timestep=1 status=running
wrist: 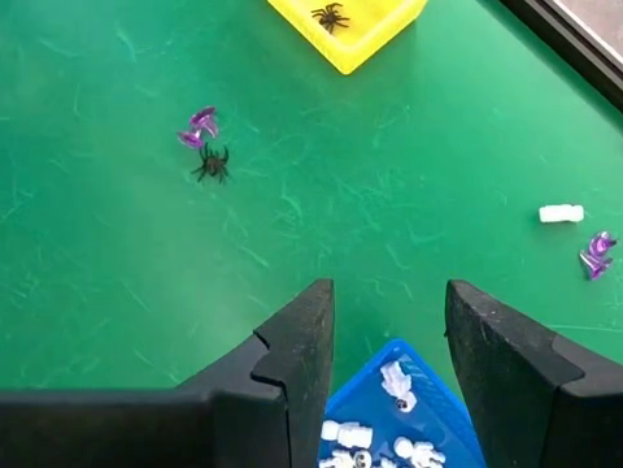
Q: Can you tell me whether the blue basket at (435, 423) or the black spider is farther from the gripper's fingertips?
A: the black spider
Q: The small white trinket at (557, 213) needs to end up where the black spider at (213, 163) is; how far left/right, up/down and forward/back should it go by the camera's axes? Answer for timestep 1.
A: left: 26.8 cm, up: 4.0 cm and forward: 0.8 cm
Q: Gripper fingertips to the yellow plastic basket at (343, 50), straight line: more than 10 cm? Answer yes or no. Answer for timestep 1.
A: yes
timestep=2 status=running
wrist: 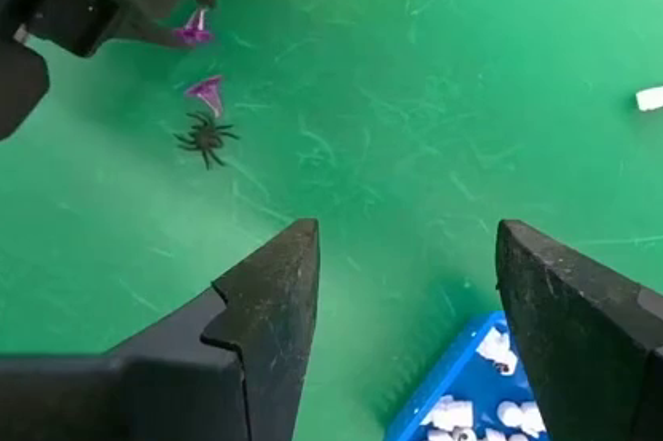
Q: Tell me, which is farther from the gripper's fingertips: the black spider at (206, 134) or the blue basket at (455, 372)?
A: the black spider
